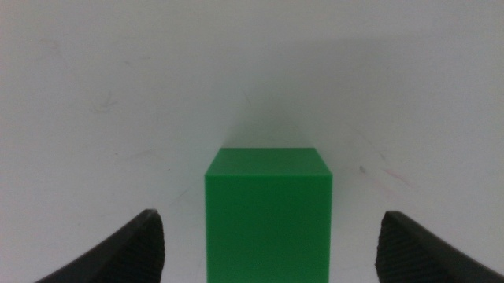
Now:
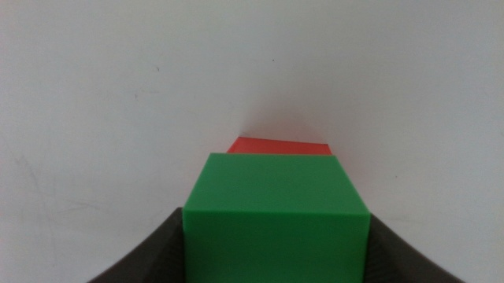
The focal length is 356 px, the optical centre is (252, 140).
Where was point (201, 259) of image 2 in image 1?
moved
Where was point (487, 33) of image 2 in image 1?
[21, 249]
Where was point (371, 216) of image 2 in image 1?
on the gripper
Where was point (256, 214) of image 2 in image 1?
moved
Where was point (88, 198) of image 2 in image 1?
out of view
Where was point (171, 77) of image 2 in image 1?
out of view
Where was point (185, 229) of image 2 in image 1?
on the gripper
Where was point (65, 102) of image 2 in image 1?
out of view
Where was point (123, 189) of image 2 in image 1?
out of view
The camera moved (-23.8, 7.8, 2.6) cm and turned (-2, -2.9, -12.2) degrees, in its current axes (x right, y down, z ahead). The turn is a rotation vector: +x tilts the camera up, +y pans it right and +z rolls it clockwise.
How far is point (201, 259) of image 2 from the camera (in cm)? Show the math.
In image 1: it moved, so can't triangulate
Depth ≈ 10.5 cm
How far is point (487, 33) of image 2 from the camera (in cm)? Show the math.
In image 1: (21, 249)
Lens distortion: small
Without the rotation = (21, 249) rotated by (2, 2.9, 12.2) degrees = (32, 185)
Parallax in x = 32 - 487 = -455 px
Pixels from centre = 32 - 252 = -220 px
Depth = (focal length * move right - pixels from centre * move ahead) / parallax = (356 * (-23.8) - (-220) * 2.6) / (-455) = (-8472.8 - (-572)) / (-455) = -7900.8 / (-455) = 17.4 cm
